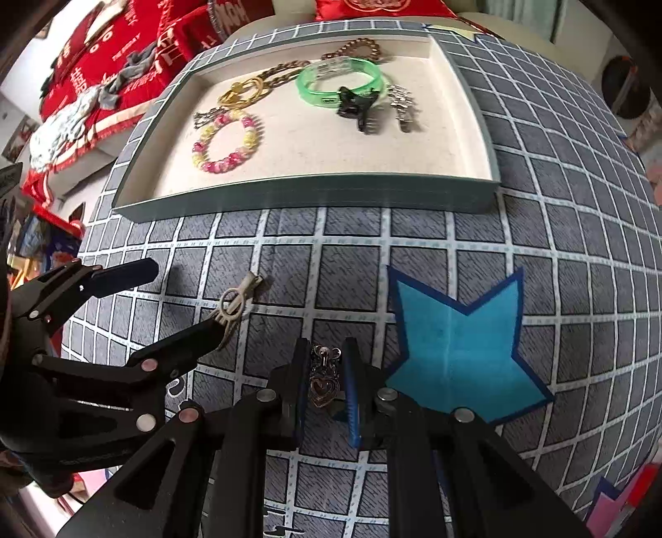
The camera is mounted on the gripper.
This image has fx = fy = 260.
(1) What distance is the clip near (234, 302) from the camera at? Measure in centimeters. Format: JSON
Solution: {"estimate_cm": 15.1}
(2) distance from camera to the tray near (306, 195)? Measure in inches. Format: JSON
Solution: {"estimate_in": 5.6}
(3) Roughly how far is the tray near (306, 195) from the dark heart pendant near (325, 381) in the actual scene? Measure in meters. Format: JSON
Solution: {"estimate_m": 0.103}
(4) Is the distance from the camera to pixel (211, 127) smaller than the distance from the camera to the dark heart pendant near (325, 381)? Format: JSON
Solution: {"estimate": false}
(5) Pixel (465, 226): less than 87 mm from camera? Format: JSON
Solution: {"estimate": false}
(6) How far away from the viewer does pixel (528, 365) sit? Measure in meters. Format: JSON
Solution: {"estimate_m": 0.108}
